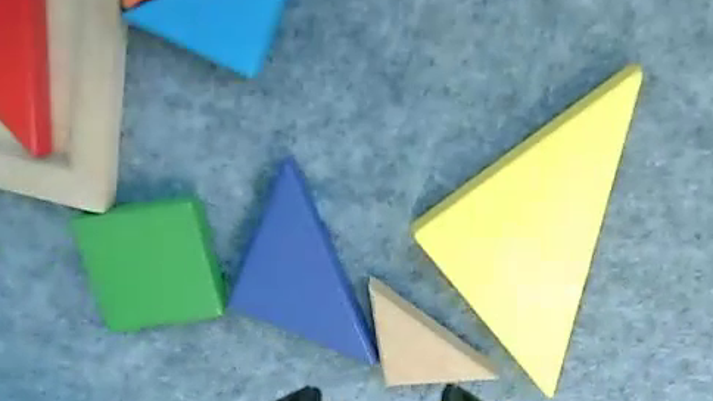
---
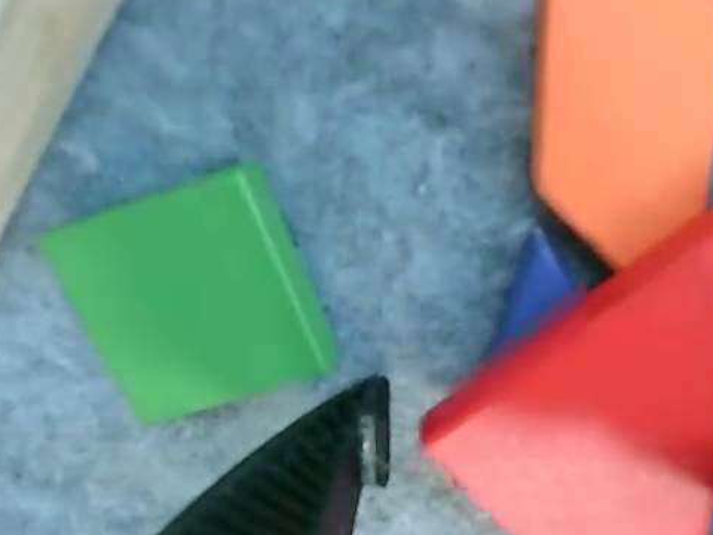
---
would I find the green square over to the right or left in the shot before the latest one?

left

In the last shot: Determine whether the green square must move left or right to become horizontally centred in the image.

right

